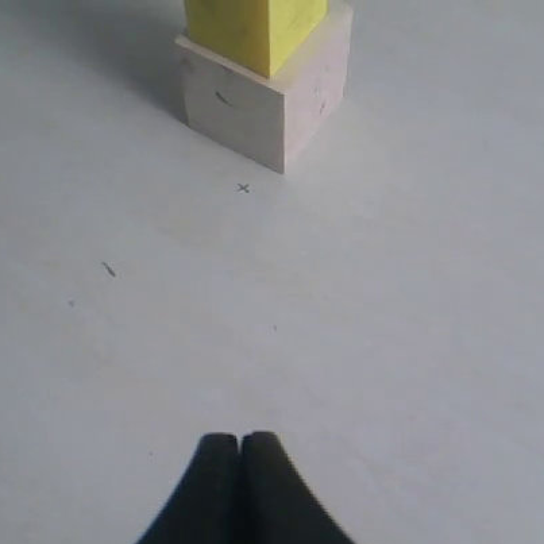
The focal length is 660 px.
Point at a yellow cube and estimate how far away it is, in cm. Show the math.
Location: (255, 34)
Edge pixels: (191, 38), (305, 38)
Apparent size = 305 − 191 = 114 px
Physical size ≈ 6.9 cm
Distance from the camera = focal length × physical size ÷ apparent size = 660 × 6.9 ÷ 114 = 39.9 cm
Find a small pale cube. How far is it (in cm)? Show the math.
Location: (262, 118)
Edge pixels: (186, 113), (345, 81)
Apparent size = √((345 − 186)² + (113 − 81)²) = 162 px
Physical size ≈ 11.1 cm
Distance from the camera = focal length × physical size ÷ apparent size = 660 × 11.1 ÷ 162 = 45.2 cm
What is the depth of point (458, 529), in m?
0.351
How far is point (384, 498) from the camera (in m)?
0.360
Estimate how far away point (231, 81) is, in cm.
40.6
